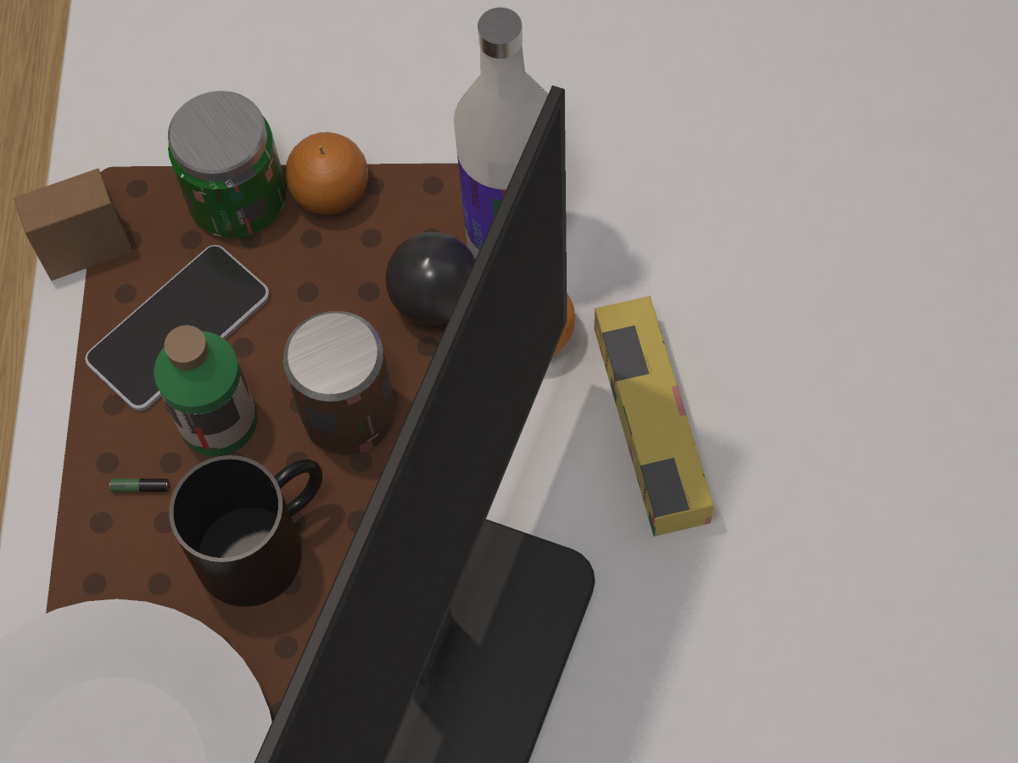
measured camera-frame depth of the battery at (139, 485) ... 143 cm
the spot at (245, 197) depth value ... 148 cm
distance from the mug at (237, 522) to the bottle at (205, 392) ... 12 cm
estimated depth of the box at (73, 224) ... 146 cm
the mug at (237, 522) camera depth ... 142 cm
